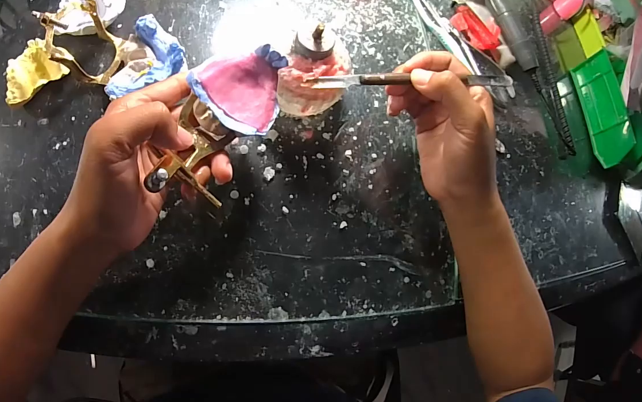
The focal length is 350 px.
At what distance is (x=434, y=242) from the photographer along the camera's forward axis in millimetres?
319

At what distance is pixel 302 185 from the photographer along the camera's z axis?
290 millimetres

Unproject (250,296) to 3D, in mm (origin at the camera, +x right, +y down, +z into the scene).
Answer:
(-53, 75, 265)

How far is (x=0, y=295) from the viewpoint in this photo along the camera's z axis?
0.500 ft

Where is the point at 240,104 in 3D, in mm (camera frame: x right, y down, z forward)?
(-51, -63, 220)

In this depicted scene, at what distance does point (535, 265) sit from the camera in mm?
354

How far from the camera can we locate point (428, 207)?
0.320 m

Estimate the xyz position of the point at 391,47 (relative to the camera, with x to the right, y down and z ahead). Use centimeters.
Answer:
(8.0, -15.7, 34.0)

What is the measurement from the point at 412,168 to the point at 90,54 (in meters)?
0.318

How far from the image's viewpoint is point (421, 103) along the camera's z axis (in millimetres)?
283

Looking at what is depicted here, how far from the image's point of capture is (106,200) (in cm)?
15.5

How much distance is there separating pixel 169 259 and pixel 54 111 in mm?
171

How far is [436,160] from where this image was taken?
10.62 inches

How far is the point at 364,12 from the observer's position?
0.339 m
